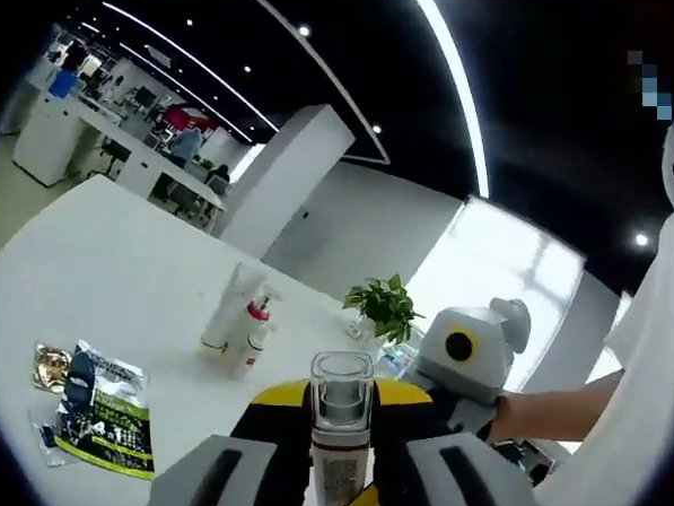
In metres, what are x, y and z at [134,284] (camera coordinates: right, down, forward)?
(-0.398, 0.051, 0.341)

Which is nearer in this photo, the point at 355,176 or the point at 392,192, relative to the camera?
the point at 392,192

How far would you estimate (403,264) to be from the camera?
2671 millimetres

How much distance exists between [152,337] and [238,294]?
0.556 feet

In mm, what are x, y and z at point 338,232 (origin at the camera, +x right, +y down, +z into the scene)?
(16, -291, 3333)

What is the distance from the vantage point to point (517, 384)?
1532 millimetres

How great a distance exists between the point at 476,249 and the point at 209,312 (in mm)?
2615

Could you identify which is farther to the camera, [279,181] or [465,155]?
[279,181]

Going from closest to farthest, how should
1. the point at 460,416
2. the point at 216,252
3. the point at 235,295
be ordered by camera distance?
the point at 460,416 < the point at 235,295 < the point at 216,252

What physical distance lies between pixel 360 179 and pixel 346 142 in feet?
2.408

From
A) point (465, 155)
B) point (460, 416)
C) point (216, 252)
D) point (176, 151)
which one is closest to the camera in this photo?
point (460, 416)

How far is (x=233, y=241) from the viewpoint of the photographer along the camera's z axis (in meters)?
2.684

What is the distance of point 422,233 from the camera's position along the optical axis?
2716mm

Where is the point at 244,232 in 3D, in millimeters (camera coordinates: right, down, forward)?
(-1115, -264, 2731)

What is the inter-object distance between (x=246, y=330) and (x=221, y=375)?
94 millimetres

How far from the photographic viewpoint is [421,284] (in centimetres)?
250.1

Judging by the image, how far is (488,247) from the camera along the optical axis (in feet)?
7.407

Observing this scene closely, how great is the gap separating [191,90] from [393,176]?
17.223 feet

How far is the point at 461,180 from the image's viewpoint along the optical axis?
2.630 meters

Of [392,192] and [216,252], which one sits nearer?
[216,252]

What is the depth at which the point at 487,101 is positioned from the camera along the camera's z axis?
1.444 metres

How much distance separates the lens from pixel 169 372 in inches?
9.78

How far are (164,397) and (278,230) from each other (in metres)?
2.904
